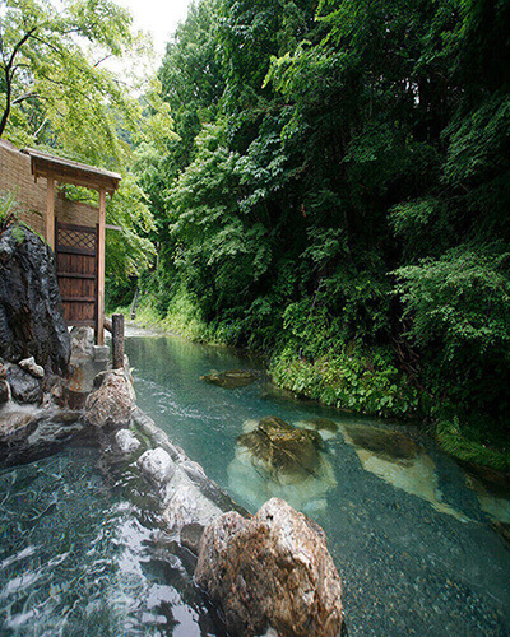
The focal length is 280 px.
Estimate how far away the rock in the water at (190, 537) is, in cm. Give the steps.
Opposite edges: (196, 522), (196, 556)
Actual size ~ 33.1 cm
Size in pixels = 556 - 522 = 34 px
Distance from the camera = focal length * actual size / size in pixels = 280 * 33.1 / 34 = 272.6 cm
